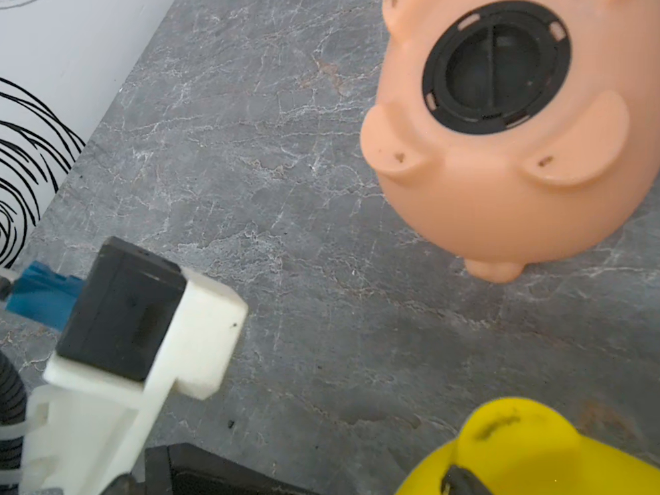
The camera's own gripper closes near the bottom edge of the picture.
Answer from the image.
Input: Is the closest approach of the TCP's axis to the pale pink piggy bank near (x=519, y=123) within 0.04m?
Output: No
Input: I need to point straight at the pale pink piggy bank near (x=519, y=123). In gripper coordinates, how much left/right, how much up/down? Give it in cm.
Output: right 7, then up 6
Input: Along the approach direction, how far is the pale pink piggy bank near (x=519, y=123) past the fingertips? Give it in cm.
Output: 7
